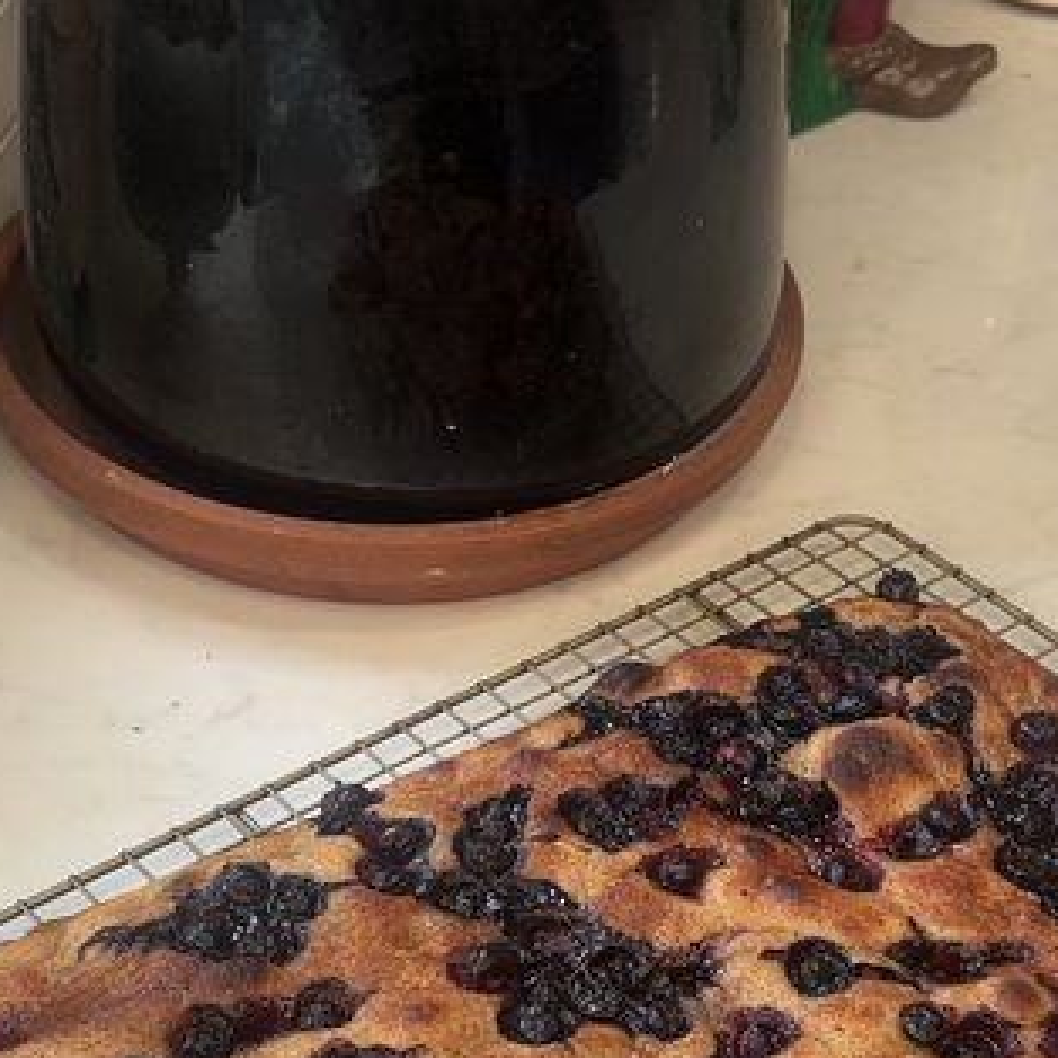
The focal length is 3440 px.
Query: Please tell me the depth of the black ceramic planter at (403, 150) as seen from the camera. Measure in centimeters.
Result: About 90.7 cm
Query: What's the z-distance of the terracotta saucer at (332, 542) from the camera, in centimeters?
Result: About 97.8 cm
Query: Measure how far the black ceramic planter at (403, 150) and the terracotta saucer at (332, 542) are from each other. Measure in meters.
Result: About 0.123 m
